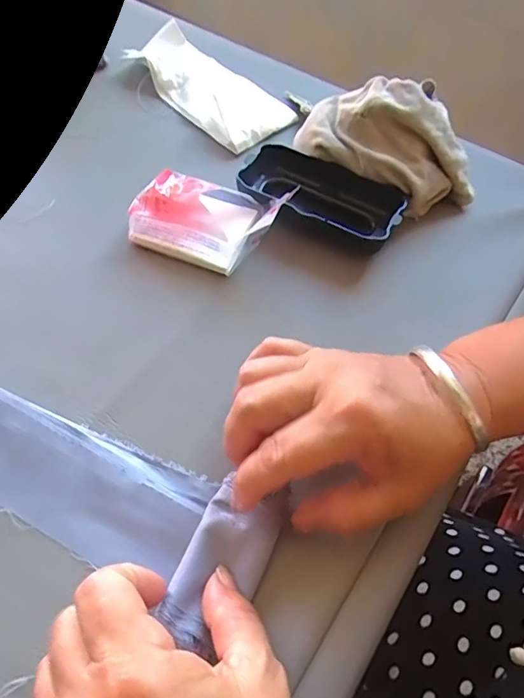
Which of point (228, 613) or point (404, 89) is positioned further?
point (404, 89)

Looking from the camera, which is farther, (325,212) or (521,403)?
(325,212)

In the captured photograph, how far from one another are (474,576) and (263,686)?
0.635 ft

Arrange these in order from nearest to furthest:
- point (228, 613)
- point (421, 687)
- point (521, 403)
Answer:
point (228, 613), point (521, 403), point (421, 687)

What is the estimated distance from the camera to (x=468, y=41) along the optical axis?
1.17 metres

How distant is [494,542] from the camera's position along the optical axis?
0.35 m

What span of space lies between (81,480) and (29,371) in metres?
0.08

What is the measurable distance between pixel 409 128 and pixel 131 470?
0.28 metres

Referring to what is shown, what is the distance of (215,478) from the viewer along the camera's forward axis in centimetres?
26.5

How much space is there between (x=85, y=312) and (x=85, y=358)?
3.4 centimetres

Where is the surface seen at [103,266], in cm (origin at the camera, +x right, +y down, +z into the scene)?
(-10.5, -5.5, 33.6)

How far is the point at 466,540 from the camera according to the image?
1.134 ft

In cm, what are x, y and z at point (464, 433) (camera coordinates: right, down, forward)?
(8.9, 3.7, 22.2)

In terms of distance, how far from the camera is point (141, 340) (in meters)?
0.31

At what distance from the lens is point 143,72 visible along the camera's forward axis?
42.7 centimetres

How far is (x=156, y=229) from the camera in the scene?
33.2cm

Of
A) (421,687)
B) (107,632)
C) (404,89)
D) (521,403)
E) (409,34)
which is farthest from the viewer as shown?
(409,34)

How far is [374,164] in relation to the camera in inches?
13.32

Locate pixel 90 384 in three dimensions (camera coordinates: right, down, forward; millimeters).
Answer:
(-99, 21, 292)

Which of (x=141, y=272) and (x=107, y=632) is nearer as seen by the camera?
(x=107, y=632)

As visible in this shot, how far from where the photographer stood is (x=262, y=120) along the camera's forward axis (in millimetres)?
404

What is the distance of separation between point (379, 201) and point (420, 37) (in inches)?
45.69

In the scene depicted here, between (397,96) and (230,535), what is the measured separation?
0.958ft
